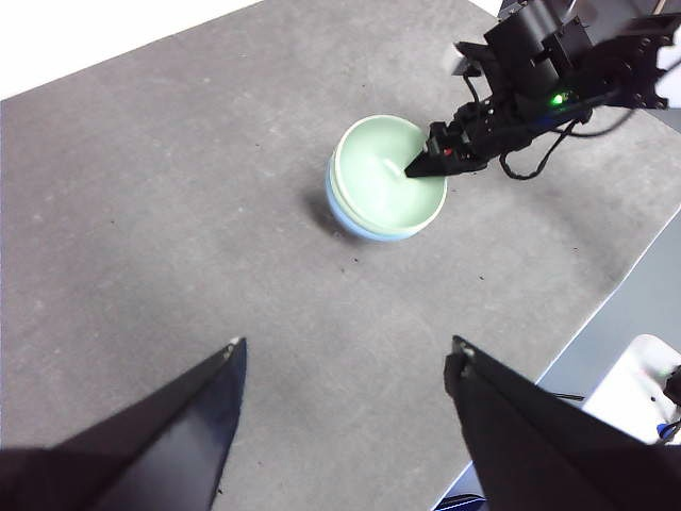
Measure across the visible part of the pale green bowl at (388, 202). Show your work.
Real size ~ 14.9 cm
Edge pixels: (358, 121), (413, 233)
Size in the image = sqrt((413 - 358)**2 + (233 - 121)**2) = 125 px
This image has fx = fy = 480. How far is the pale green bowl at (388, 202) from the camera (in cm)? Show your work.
Distance = focal length * real size / size in the image = 480 * 14.9 / 125 = 57.2 cm
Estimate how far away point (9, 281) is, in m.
0.558
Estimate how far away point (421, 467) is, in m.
0.497
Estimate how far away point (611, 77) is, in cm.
41.0
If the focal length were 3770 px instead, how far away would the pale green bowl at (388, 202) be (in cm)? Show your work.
Distance = focal length * real size / size in the image = 3770 * 14.9 / 125 = 449.4 cm
